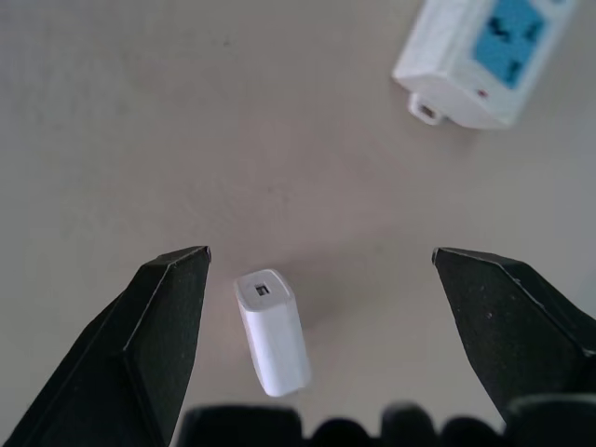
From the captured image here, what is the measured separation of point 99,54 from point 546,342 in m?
0.168

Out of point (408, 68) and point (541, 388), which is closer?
point (541, 388)

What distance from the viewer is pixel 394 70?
0.637 ft

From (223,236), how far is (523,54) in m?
0.170

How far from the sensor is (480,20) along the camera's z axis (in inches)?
6.30

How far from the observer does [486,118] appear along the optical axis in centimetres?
18.6

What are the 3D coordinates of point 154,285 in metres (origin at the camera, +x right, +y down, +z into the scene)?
(-0.027, 0.012, 0.070)

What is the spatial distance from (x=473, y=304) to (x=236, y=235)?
125 millimetres

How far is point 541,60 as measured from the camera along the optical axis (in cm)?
17.8

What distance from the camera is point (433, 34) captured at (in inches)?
6.83

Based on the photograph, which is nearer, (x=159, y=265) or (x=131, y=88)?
(x=159, y=265)

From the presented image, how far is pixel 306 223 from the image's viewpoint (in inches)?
8.03

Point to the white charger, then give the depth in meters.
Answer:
(271,331), 0.165 meters

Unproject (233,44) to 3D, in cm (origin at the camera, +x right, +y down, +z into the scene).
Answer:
(-2.6, -7.8, 15.9)

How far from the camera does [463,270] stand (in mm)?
89

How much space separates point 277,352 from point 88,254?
94 mm

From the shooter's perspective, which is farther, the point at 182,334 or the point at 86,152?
the point at 86,152

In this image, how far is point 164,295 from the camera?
7.1cm
